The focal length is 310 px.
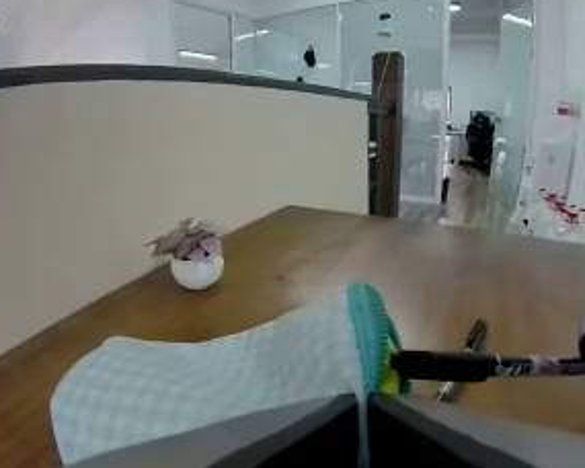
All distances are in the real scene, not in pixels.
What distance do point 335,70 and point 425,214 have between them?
2006mm

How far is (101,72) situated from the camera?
1.098 feet

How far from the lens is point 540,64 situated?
2120 mm

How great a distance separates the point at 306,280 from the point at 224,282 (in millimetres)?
102

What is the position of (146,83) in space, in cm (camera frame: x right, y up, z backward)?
(-19.7, 19.5, -38.4)

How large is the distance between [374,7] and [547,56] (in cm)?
189.4

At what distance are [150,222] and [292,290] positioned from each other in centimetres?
22.2

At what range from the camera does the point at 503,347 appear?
0.215 m

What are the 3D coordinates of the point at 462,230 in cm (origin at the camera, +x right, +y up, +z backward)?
(28.7, 0.7, -47.2)

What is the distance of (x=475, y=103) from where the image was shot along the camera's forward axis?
3236 millimetres

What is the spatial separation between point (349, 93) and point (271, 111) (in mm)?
408

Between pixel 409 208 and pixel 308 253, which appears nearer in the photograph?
pixel 308 253

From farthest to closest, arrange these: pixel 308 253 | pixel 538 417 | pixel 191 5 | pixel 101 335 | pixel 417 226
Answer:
pixel 191 5 > pixel 417 226 > pixel 308 253 > pixel 101 335 > pixel 538 417

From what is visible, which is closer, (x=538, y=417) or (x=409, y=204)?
(x=538, y=417)

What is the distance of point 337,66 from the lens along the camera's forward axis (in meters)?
3.384

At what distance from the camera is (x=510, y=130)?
9.198 feet

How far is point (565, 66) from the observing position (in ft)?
6.184

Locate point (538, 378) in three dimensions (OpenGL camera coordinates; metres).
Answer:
(0.184, -0.114, -0.175)

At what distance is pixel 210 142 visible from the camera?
494 mm

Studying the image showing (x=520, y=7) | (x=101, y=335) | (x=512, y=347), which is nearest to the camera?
(x=512, y=347)

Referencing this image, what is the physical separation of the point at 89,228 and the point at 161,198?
10.9 cm

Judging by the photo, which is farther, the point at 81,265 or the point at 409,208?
the point at 409,208

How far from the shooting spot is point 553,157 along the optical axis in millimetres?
1777
